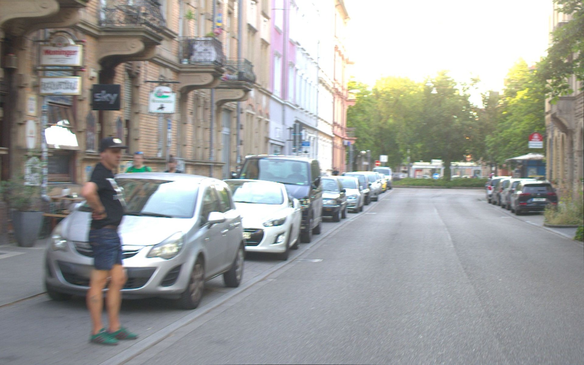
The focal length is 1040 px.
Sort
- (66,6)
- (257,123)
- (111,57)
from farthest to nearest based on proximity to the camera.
1. (257,123)
2. (111,57)
3. (66,6)

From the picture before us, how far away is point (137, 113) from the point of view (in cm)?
2661

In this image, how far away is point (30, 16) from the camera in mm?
17754

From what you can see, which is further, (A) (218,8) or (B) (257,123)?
(B) (257,123)

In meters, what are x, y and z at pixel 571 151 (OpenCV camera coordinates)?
(15.62, -1.50, 57.81)

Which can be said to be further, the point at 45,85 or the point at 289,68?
the point at 289,68

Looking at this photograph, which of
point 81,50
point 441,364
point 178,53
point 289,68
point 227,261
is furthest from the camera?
point 289,68

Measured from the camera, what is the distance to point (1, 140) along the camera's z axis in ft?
58.1

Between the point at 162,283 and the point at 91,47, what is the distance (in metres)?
9.57

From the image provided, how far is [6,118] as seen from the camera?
1774cm

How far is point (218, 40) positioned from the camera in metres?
31.1

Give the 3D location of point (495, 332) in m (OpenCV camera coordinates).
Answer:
(2.04, 1.52, 10.36)

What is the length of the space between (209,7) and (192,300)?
24010 millimetres

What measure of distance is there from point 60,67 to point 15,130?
146 centimetres

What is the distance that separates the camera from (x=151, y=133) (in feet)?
88.6

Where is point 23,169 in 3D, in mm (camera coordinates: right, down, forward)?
(-4878, -165, 19107)

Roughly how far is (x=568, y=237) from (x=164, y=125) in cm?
1124

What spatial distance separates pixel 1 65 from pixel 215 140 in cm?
1826

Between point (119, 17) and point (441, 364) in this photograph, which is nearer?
point (441, 364)

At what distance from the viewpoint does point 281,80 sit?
50668 millimetres

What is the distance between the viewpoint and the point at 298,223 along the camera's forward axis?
18.7 metres

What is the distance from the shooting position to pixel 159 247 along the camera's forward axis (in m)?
11.0

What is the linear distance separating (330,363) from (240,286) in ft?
17.9
